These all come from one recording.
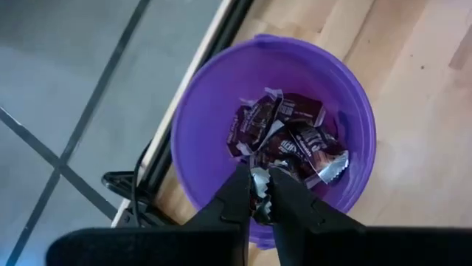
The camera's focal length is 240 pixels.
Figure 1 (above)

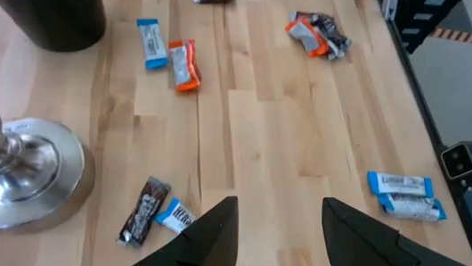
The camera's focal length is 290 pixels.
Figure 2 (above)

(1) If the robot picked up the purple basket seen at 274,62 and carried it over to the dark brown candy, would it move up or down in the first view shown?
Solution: Down
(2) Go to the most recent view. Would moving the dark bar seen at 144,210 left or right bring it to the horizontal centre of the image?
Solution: Right
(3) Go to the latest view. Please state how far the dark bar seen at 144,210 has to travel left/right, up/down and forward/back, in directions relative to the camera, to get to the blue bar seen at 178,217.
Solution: Right 1.6 inches, down 0.3 inches, forward 0.1 inches
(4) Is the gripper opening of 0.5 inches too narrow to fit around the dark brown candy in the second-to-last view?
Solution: Yes
